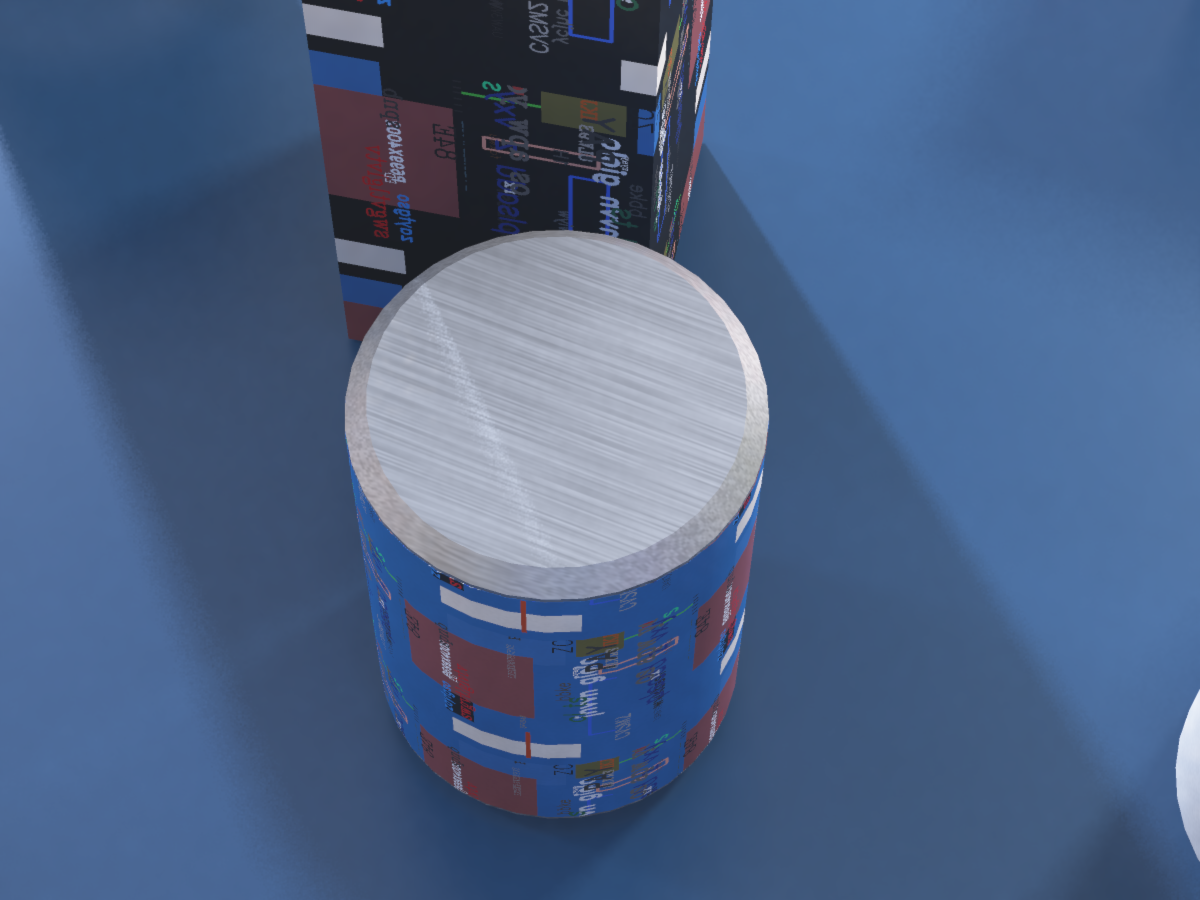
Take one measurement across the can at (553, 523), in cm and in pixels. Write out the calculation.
Physical size ~ 7.3 cm
Opposite edges: (355, 498), (752, 548)
Size in pixels = sqrt((752 - 355)**2 + (548 - 498)**2) = 400 px
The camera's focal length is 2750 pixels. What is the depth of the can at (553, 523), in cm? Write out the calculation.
Depth = focal length * physical size / size in pixels = 2750 * 7.3 / 400 = 50.2 cm
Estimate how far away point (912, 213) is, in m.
0.626
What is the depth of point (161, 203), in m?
0.625
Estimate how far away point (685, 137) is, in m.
0.586
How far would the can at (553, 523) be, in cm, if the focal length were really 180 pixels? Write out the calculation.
Depth = focal length * physical size / size in pixels = 180 * 7.3 / 400 = 3.3 cm
